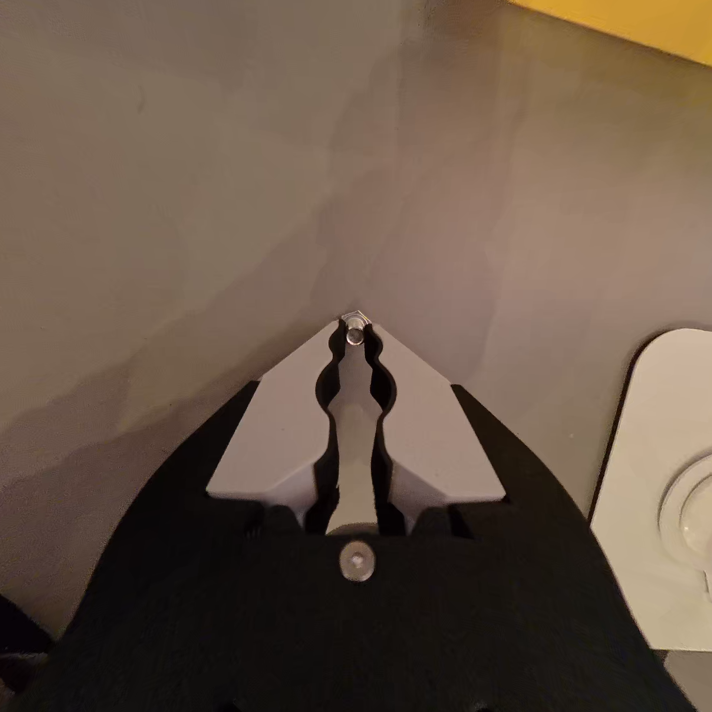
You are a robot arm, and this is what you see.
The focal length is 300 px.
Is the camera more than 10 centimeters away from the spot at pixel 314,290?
yes
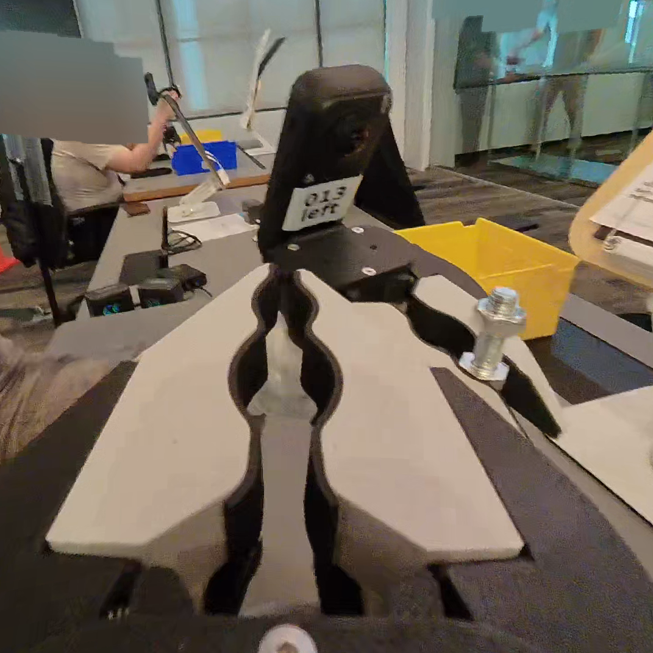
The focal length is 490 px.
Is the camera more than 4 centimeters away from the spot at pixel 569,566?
yes
